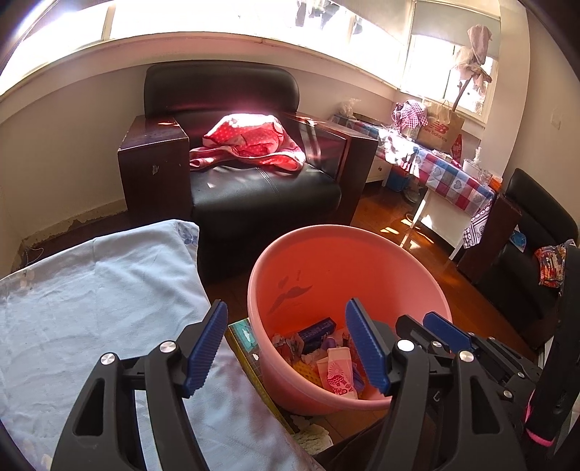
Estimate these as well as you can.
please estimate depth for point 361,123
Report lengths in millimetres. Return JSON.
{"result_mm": 1358}
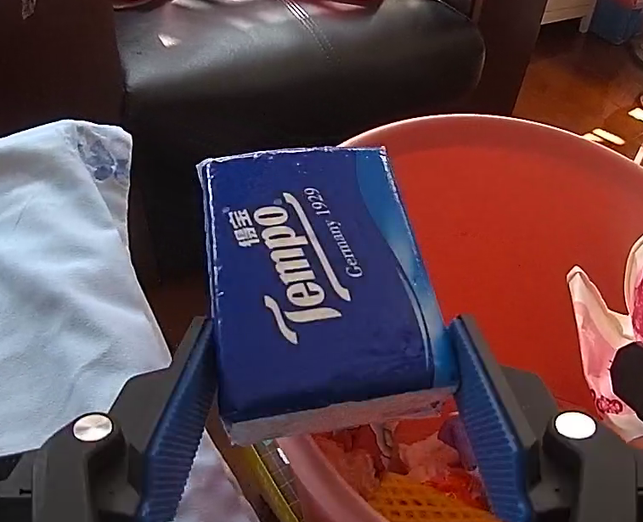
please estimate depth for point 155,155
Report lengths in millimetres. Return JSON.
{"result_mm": 592}
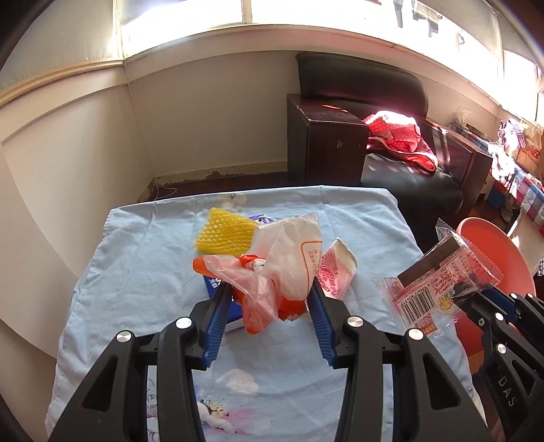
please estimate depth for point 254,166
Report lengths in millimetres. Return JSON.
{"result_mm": 1353}
